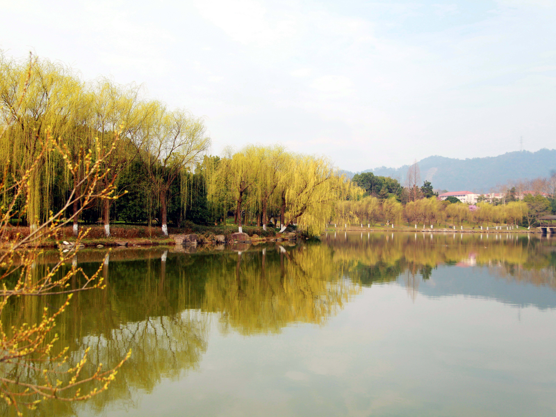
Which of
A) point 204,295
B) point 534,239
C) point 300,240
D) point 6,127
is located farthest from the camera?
point 534,239

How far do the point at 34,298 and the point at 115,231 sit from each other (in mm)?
12757

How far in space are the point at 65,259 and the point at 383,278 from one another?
36.1 ft

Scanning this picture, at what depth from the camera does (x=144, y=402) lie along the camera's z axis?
4269 millimetres

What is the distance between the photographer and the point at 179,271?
41.5 feet

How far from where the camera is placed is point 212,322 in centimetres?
719

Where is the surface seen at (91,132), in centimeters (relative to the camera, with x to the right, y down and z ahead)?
(-877, -357, 1797)

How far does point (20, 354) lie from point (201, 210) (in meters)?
26.0

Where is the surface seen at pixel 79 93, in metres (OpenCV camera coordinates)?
(-8.96, -5.17, 17.20)

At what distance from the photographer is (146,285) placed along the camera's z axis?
10124mm

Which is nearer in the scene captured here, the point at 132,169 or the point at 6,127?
the point at 6,127

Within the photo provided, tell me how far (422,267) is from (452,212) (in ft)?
166

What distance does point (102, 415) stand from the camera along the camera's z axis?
4.01 metres

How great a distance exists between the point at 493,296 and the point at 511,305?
89cm

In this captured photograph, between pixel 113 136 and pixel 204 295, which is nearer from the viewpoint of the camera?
pixel 204 295

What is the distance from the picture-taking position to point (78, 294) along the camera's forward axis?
29.0ft

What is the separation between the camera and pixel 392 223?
6176 centimetres

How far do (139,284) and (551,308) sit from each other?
10002mm

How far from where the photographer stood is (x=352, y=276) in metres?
12.6

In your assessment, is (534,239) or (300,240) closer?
(300,240)

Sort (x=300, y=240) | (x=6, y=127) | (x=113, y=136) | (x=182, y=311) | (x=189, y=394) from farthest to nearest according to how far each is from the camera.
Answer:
1. (x=300, y=240)
2. (x=113, y=136)
3. (x=182, y=311)
4. (x=189, y=394)
5. (x=6, y=127)

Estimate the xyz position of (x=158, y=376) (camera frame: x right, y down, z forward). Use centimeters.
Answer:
(-153, 215, 493)

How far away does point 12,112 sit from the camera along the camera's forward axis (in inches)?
113
